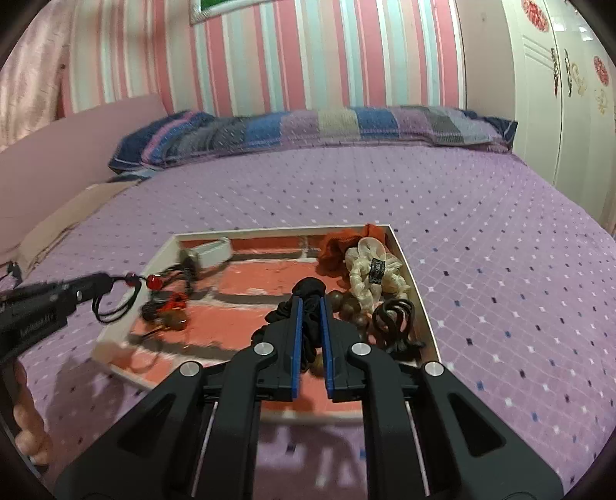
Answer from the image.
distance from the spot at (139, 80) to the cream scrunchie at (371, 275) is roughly 2.18 m
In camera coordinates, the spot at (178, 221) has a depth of 0.47 m.
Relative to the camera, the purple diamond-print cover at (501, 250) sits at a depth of 0.28 m.
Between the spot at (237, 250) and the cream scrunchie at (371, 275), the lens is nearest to the cream scrunchie at (371, 275).
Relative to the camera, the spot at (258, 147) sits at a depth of 0.94 m.
